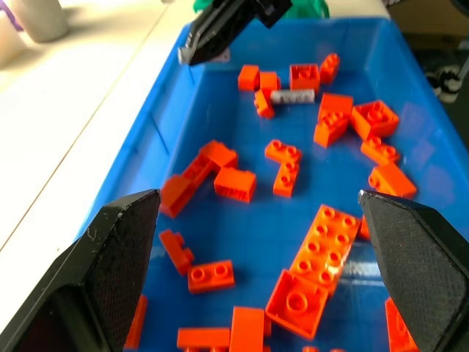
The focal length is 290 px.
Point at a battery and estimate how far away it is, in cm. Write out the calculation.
Position in the image: (279, 97)
Endpoints: (270, 97), (314, 96)
Span in pixels = √((314 − 270)² + (97 − 96)²) = 44 px
Physical span ≈ 4.3 cm
Depth = focal length × physical span ÷ span in pixels = 290 × 4.3 ÷ 44 = 28.3 cm
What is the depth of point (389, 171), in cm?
21.6
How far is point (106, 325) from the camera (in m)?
0.062
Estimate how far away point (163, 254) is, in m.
0.200
